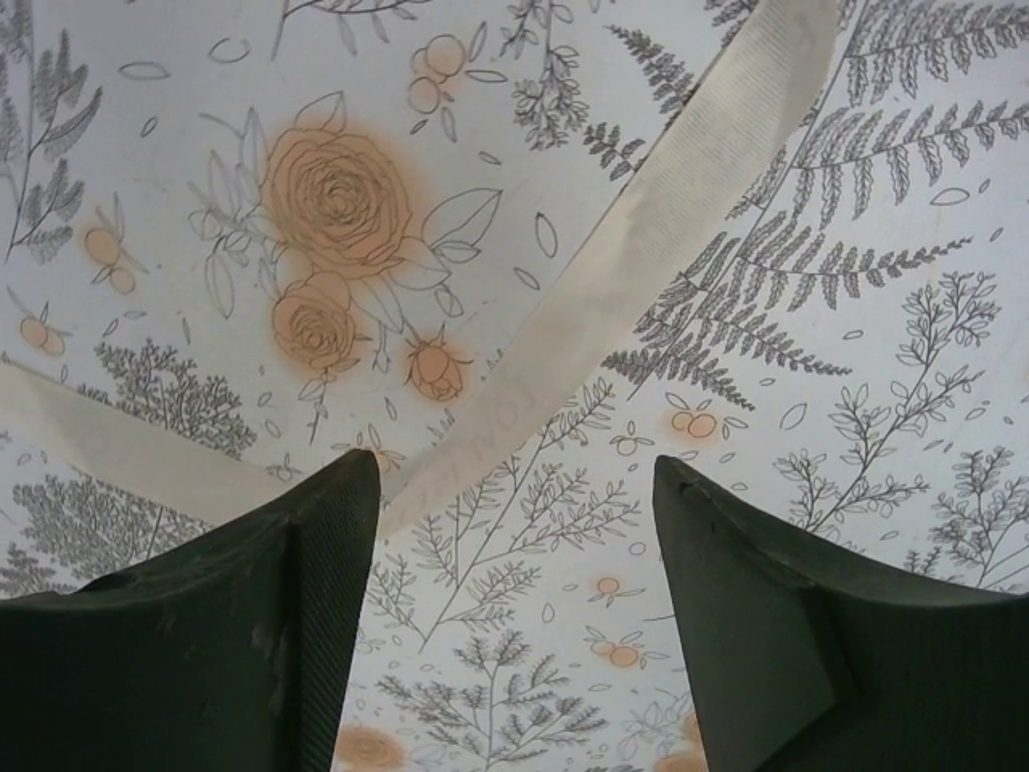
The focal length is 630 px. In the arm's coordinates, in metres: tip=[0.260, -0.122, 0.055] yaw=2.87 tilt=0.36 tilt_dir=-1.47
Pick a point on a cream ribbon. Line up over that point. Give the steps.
Cream ribbon: pixel (762, 81)
Spot straight below the gripper: (537, 366)
Offset right in the picture ≈ 0.052 m
Offset up in the picture ≈ 0.079 m
Picture right, in the arm's axes = (cos(yaw), sin(yaw)) = (cos(2.87), sin(2.87)) = (-0.963, 0.268)
Picture up, in the arm's axes = (-sin(yaw), cos(yaw)) = (-0.268, -0.963)
Move = offset right × picture right + offset up × picture up = 0.052 × (-0.963, 0.268) + 0.079 × (-0.268, -0.963) = (-0.071, -0.062) m
Goal = tip + move = (0.260, -0.122) + (-0.071, -0.062) = (0.189, -0.184) m
Length of the move = √((-0.071)² + (-0.062)²) = 0.094 m
Lined up before moving (within 0.02 m)? 0.094 ≥ 0.02, so no
